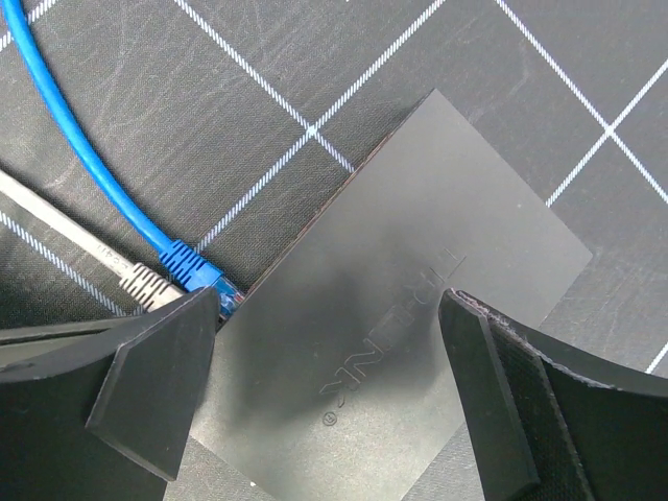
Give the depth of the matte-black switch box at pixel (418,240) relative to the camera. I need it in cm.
15.7 cm
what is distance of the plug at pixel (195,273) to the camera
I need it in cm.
15.1 cm
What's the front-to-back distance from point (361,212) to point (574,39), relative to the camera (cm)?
4.4 cm
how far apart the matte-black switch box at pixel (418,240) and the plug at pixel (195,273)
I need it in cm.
8.4 cm
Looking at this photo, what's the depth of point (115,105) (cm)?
15.8 cm
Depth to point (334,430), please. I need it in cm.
14.9 cm
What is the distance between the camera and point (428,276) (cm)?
15.7 cm
